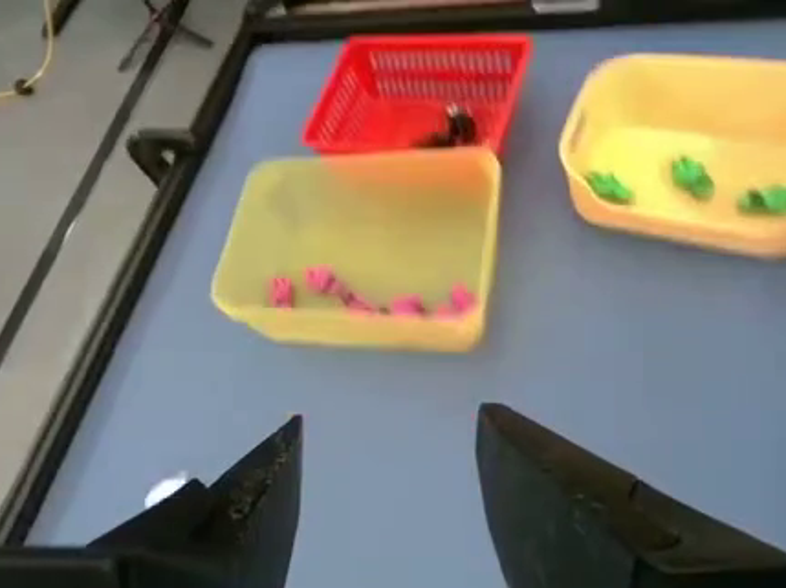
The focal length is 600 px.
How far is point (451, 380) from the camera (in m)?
0.395
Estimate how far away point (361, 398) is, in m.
0.411
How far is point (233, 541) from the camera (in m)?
0.060
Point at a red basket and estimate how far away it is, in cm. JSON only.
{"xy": [396, 83], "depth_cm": 50.2}
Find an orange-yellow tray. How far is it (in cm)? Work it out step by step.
Location: (779, 121)
Edge pixels: (715, 248), (727, 56)
Span in the image = √((727 − 715)² + (248 − 56)²) = 192 px
Physical span ≈ 11.9 cm
Distance from the camera = focal length × physical span ÷ span in the image = 600 × 11.9 ÷ 192 = 37.2 cm
